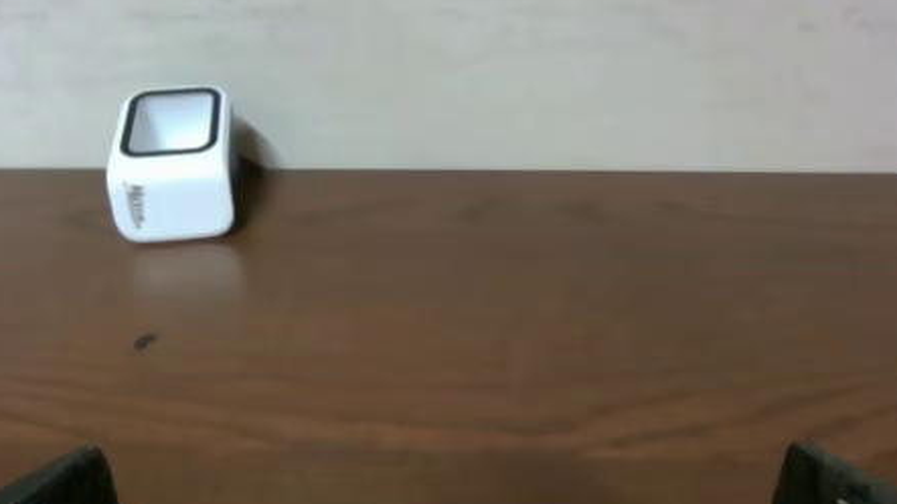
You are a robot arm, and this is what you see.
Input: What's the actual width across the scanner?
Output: 3.6 inches.
